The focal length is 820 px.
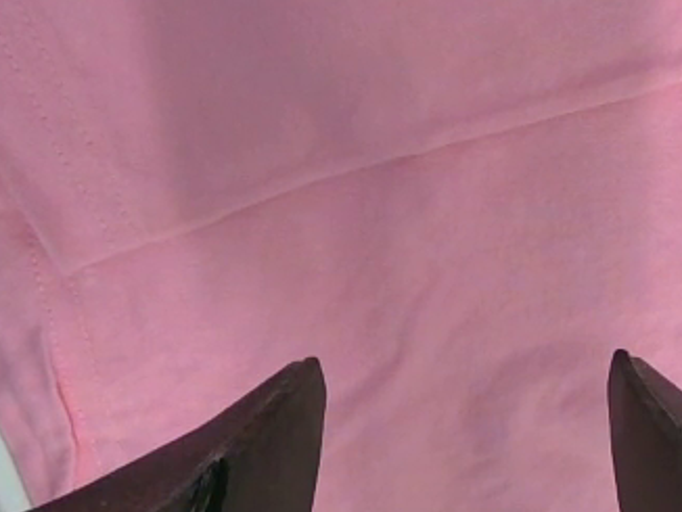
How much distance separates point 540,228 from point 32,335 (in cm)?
12.7

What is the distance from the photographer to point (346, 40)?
0.19m

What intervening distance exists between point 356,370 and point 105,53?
0.10 m

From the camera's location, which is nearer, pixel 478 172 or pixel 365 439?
pixel 478 172

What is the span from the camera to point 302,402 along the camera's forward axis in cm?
13.3

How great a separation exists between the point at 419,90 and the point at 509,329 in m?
0.07

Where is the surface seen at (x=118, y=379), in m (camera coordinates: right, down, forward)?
(-0.055, 0.031, 0.215)

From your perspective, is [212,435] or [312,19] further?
[312,19]

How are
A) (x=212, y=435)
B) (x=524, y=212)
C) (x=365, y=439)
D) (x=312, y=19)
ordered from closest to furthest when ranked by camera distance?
(x=212, y=435) → (x=312, y=19) → (x=524, y=212) → (x=365, y=439)

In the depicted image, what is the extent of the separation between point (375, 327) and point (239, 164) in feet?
0.18

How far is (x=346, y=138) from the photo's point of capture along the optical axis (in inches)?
7.73

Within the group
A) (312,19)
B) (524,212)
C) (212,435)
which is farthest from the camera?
(524,212)

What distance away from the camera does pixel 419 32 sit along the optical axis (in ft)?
0.62

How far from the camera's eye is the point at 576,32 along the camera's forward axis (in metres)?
0.19

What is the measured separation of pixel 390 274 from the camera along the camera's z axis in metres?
0.21

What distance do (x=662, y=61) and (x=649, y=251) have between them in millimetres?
51

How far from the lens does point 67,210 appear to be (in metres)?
0.19

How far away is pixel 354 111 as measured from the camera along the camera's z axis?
0.19m

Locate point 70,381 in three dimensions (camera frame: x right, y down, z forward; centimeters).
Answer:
(-6.6, 3.1, 21.4)

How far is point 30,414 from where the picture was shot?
0.713 ft

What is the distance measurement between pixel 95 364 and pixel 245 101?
7.6 centimetres

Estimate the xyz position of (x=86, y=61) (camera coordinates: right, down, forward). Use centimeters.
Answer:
(-5.3, -4.1, 18.3)

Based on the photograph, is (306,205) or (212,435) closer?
(212,435)
